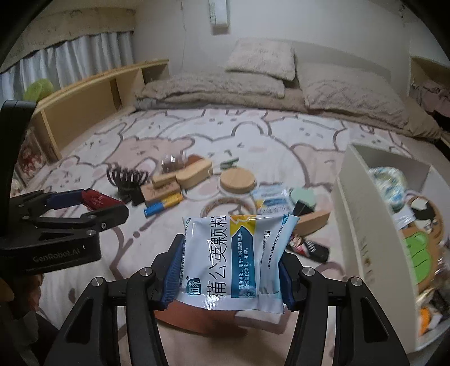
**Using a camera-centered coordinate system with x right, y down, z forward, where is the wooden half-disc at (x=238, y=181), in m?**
(0.022, -0.024, 0.321)

